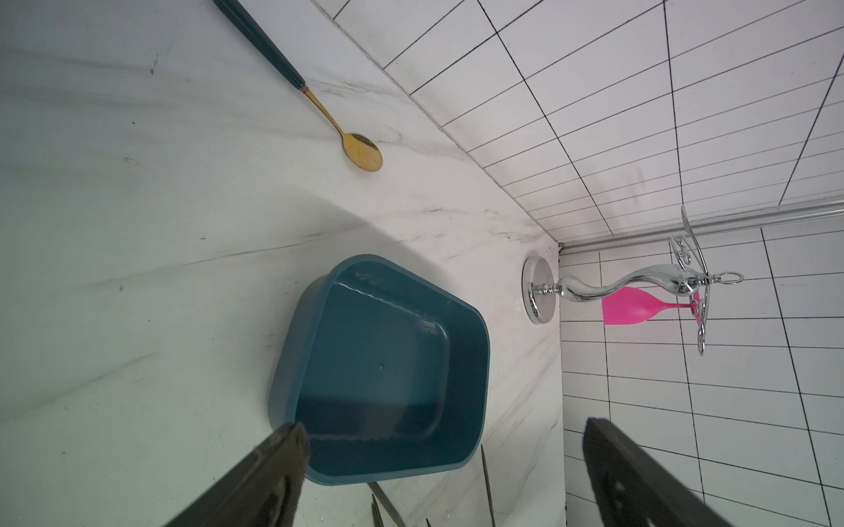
### can u tell if the spoon at column 361, row 150 is left or right of gripper
A) left
B) right
A

### Estimate depth: the spoon at column 361, row 150.
A) 17.4 cm
B) 34.2 cm
B

